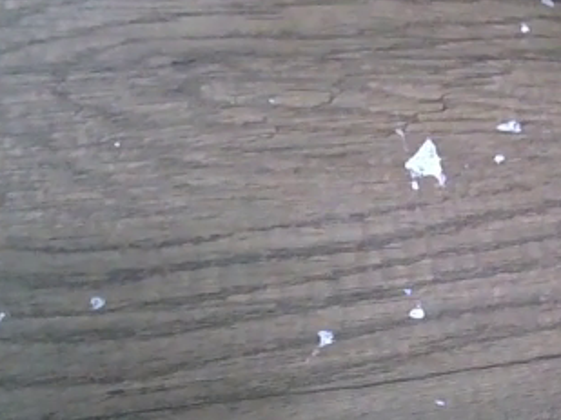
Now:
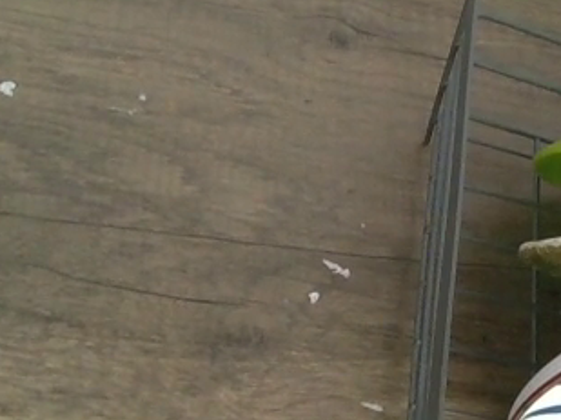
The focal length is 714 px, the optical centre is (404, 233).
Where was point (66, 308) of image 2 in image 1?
out of view
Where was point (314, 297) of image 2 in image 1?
out of view
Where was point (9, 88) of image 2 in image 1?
out of view
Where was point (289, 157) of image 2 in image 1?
out of view
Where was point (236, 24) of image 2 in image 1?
out of view
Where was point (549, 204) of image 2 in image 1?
out of view
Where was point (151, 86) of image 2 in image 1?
out of view
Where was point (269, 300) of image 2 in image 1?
out of view
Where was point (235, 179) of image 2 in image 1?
out of view
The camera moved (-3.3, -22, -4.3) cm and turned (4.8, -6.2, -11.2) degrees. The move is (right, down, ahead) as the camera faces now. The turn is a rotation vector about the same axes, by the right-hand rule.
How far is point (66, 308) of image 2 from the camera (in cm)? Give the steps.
Match in image 1: out of view, so can't triangulate
Depth by eye: about 31.3 cm
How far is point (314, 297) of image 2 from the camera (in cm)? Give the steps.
Match in image 1: out of view, so can't triangulate
Depth by eye: about 35.1 cm
